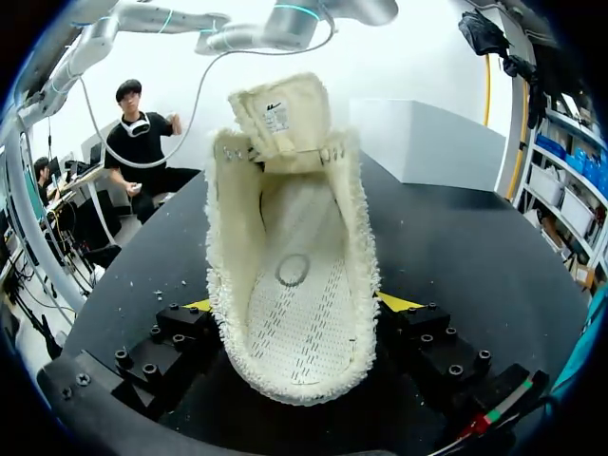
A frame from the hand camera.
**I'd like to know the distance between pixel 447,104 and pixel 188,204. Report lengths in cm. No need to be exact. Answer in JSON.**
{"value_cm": 168}

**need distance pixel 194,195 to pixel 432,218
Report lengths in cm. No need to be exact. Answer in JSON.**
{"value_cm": 33}

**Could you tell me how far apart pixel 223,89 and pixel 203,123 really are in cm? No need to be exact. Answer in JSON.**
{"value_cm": 31}

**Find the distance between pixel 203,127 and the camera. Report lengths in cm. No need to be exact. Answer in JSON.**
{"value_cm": 130}

